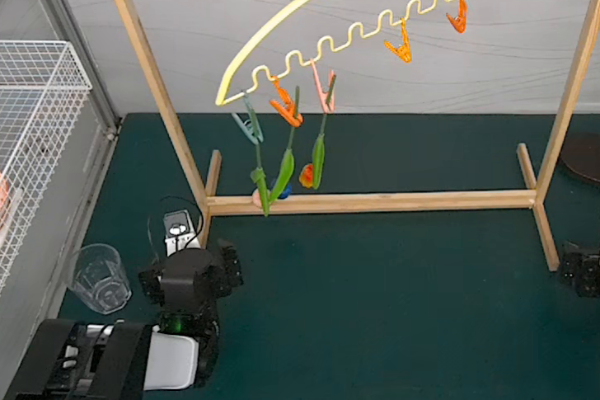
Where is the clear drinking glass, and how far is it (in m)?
(100, 280), 0.971 m
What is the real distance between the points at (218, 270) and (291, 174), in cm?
18.1
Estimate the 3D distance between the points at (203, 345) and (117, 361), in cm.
23.7
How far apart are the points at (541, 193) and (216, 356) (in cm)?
60.7
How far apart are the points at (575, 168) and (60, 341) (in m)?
0.917
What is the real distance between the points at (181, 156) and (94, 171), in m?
0.374
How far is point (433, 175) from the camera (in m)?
1.147
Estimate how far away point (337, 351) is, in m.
0.911
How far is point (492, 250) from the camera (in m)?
1.035
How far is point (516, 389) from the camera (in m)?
0.867
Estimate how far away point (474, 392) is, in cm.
87.9
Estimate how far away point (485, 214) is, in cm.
107.5
